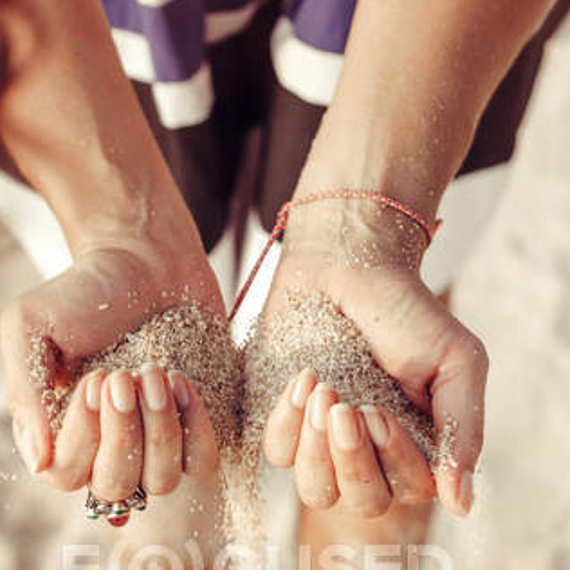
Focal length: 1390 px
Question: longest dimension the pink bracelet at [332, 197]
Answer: 0.075m.

